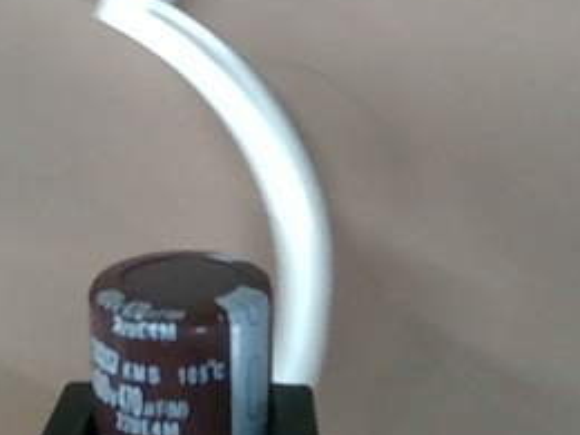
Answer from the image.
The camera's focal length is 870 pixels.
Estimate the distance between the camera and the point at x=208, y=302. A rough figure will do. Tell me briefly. Roughly 0.14 m from the viewpoint.
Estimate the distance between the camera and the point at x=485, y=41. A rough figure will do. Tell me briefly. Roughly 0.22 m from the viewpoint.
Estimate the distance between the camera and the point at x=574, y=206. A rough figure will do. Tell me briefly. Roughly 0.23 m from the viewpoint.
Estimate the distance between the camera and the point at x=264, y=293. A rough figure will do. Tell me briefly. Roughly 0.14 m from the viewpoint.
